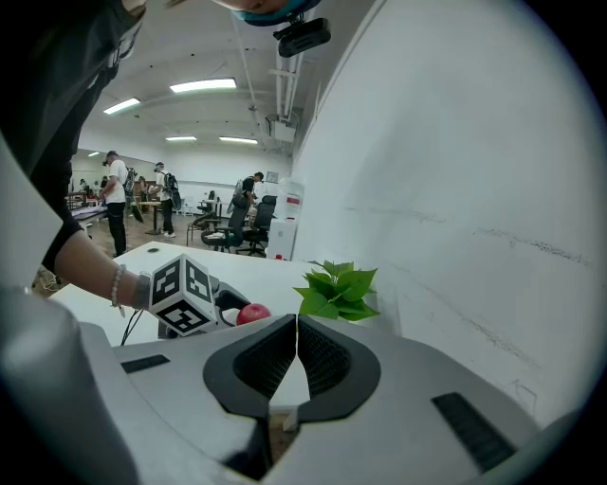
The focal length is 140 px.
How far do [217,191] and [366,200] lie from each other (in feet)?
17.18

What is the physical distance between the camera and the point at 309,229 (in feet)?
3.49

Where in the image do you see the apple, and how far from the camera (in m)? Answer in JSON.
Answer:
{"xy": [253, 314], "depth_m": 0.262}

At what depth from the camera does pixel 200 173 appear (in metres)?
4.07

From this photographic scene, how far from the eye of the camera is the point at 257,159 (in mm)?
4234

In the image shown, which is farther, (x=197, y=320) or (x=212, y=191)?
(x=212, y=191)

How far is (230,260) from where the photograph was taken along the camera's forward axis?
63.2 centimetres

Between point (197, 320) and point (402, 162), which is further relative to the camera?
point (402, 162)

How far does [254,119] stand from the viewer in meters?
3.21

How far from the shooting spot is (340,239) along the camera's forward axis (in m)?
0.53

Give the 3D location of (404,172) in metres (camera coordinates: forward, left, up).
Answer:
(0.251, -0.216, 0.148)

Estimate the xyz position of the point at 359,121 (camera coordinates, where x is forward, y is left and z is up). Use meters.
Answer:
(0.462, -0.231, 0.495)

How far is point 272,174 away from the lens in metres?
4.33

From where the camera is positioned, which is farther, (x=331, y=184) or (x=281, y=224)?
(x=281, y=224)

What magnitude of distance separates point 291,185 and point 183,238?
10.653 ft

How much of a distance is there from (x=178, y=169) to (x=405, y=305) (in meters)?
6.67

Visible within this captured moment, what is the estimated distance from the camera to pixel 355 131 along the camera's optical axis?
50.0 cm

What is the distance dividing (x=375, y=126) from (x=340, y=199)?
0.31 meters
